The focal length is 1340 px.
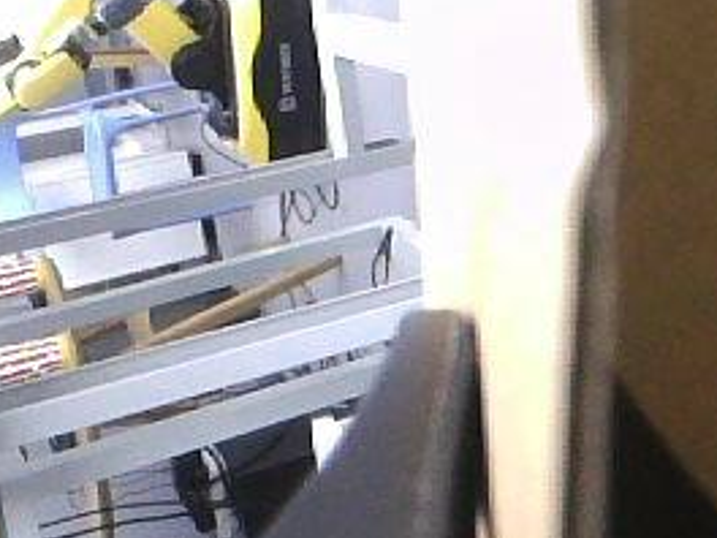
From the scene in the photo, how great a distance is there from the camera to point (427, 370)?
0.344ft

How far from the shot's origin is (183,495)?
254.7 cm

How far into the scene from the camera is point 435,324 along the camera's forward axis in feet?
0.37

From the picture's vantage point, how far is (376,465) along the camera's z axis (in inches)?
3.63

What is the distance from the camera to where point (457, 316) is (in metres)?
0.12

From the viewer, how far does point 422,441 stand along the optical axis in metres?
0.10

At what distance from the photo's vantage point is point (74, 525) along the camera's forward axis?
231.5 cm

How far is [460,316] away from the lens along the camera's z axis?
0.380 ft
